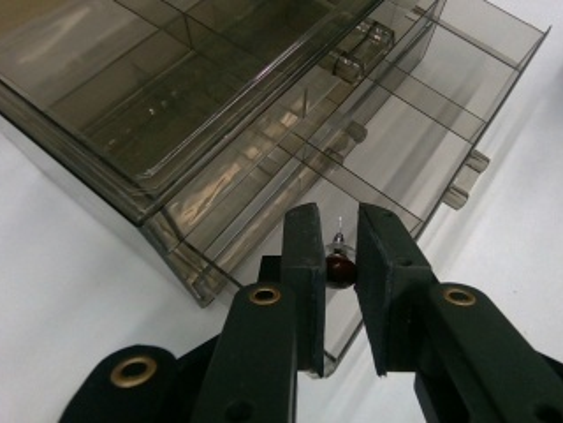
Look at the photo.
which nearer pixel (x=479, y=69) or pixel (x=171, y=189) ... pixel (x=171, y=189)
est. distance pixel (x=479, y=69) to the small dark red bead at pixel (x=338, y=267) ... 25.9cm
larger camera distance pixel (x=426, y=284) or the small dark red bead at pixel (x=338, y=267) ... the small dark red bead at pixel (x=338, y=267)
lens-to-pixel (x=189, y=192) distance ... 12.0cm
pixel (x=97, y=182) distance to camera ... 11.1cm
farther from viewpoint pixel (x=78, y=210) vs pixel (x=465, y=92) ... pixel (x=465, y=92)
